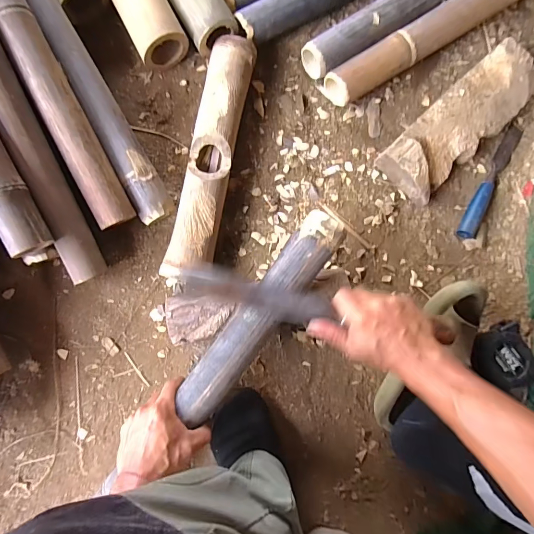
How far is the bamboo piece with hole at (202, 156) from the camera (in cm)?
59.5
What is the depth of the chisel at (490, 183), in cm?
61.8
